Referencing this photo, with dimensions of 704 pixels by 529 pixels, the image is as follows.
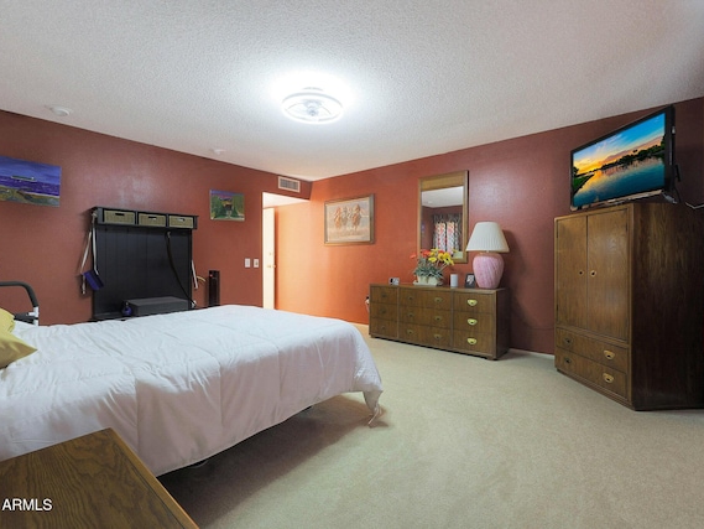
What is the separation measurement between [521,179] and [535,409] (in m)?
2.50

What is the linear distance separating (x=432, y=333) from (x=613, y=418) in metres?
1.93

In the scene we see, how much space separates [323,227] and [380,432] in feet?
13.4

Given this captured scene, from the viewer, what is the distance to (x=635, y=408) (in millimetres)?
2368

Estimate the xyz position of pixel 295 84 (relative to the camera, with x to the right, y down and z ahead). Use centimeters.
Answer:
(-44, -139, 262)

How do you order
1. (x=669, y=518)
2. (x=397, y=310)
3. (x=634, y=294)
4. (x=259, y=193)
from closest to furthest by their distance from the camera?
1. (x=669, y=518)
2. (x=634, y=294)
3. (x=397, y=310)
4. (x=259, y=193)

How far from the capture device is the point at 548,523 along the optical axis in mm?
1378

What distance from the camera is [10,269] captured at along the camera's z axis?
10.4ft

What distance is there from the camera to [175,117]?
3.23 metres

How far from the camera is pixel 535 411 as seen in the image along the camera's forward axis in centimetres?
237

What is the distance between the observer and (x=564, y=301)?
3.07m

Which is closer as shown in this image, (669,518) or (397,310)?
(669,518)

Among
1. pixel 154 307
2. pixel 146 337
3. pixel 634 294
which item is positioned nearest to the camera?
pixel 146 337

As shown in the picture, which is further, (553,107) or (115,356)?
(553,107)

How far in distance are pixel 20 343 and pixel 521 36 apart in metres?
2.97

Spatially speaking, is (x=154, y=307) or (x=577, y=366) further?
(x=154, y=307)

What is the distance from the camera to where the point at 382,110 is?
121 inches

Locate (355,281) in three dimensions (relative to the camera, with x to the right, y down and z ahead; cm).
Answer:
(6, 28, 537)

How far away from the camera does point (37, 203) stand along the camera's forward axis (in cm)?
329

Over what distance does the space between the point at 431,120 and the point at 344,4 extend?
5.58 ft

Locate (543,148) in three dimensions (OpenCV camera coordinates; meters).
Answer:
(2.08, -1.26, 3.61)

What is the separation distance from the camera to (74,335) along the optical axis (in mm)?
1981

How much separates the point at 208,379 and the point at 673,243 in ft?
10.4
